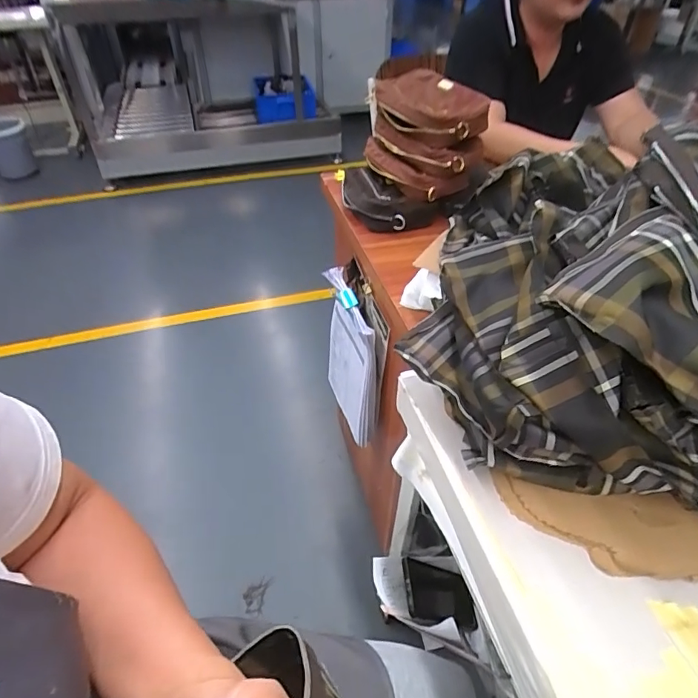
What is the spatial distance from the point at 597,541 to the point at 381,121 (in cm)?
71.7

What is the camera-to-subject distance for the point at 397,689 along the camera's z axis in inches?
20.17

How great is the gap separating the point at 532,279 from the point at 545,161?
0.28 meters

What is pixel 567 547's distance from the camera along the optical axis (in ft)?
1.33

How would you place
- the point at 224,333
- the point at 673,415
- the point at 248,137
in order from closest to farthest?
the point at 673,415, the point at 224,333, the point at 248,137

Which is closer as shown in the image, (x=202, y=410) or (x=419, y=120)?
(x=419, y=120)

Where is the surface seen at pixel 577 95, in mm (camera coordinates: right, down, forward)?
(517, -575, 1069)

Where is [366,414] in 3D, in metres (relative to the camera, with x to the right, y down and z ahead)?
(0.034, 0.126, 0.911)

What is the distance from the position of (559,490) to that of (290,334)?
4.377 feet

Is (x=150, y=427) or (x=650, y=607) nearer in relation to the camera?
(x=650, y=607)

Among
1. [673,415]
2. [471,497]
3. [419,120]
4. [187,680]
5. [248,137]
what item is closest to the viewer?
[187,680]

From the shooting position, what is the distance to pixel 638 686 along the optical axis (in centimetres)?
33.6

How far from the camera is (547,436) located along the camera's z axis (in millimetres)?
386

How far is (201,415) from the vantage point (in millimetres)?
1567

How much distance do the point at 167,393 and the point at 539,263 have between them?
1.43 m

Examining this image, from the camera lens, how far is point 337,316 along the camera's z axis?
94.6cm

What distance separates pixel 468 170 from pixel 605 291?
50.5 cm

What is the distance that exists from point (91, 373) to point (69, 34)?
69.27 inches

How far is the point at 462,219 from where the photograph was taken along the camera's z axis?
24.40 inches

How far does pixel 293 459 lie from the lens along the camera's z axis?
1.44m

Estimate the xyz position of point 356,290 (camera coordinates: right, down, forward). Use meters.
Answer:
(0.015, -0.109, 0.882)

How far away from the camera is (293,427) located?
1471mm
